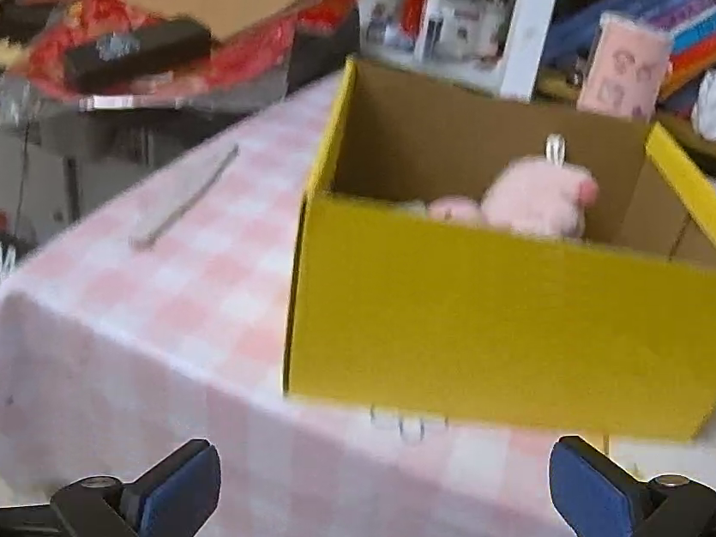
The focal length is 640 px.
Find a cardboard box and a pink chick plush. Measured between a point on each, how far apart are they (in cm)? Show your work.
Cardboard box: pixel (626, 330), depth ≈ 29.3 cm
Pink chick plush: pixel (545, 199), depth ≈ 42.1 cm
Offset across the image ≈ 8.2 cm
Depth offset = 42.1 - 29.3 = 12.8 cm
Straight-line distance = √(offset across the image² + depth offset²) = √(8.2² + 12.8²) = 15.2 cm
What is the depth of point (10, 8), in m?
0.76
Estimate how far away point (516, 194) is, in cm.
42.7
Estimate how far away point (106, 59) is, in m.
0.59
